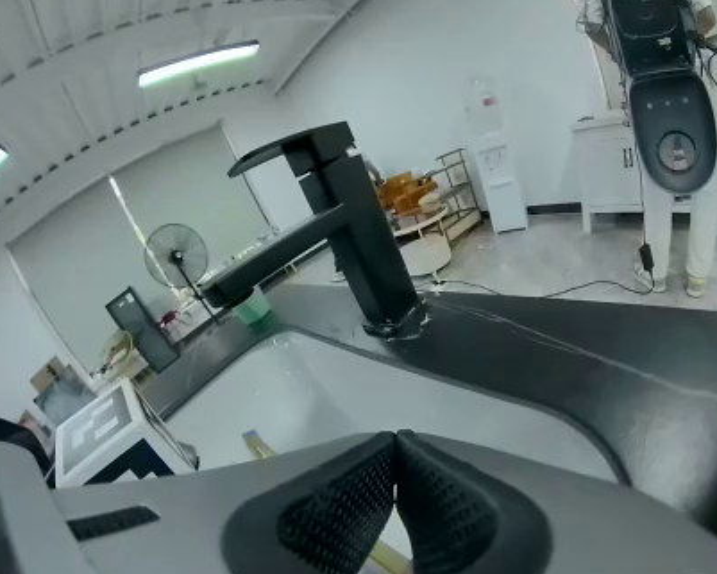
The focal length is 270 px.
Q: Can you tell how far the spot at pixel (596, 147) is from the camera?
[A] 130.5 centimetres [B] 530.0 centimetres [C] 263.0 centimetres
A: A
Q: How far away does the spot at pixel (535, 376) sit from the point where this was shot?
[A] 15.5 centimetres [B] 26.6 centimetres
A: A
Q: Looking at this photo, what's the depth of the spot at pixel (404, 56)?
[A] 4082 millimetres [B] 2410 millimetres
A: B
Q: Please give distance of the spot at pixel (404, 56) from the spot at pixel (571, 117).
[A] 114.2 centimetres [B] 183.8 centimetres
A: B
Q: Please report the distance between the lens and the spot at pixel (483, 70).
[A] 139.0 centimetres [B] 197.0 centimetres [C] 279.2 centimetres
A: B
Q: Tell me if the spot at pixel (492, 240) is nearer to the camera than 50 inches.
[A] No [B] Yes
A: A
